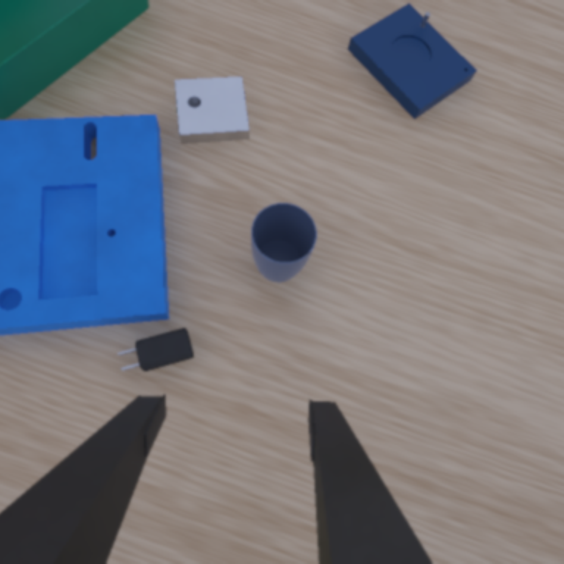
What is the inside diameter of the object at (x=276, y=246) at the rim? 50 mm
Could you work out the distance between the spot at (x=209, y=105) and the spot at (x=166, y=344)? 235 mm
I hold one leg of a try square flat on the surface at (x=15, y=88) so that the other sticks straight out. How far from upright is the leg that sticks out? 90 degrees
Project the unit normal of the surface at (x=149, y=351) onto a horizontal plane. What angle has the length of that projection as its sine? 0 degrees
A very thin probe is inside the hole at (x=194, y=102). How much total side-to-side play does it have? 13 mm
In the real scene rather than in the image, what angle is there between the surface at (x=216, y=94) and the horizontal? 0 degrees
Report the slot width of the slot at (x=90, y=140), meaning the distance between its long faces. 11 mm
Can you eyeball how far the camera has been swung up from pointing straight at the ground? 18 degrees
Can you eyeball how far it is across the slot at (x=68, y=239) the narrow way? 45 mm
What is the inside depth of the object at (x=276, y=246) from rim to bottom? 63 mm
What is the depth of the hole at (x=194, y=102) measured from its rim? 11 mm
